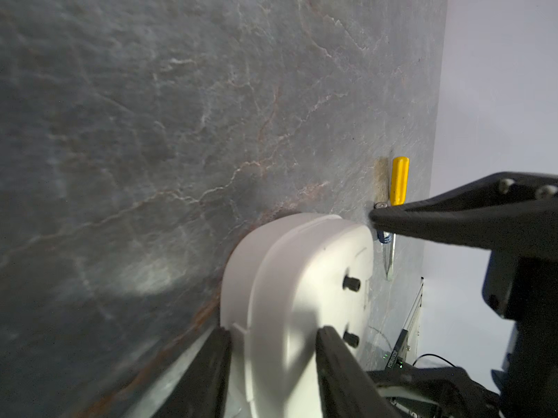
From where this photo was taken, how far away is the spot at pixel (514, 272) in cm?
around 11.4 cm
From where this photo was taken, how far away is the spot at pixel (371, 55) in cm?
around 20.8 cm
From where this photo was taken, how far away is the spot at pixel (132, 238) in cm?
around 7.4 cm
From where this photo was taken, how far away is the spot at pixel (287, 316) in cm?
around 7.3 cm
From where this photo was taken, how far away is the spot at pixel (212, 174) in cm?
around 9.5 cm
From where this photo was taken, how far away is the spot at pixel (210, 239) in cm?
around 9.8 cm
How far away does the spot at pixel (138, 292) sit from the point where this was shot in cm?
around 7.8 cm
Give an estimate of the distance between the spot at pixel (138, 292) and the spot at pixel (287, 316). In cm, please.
around 5.0 cm
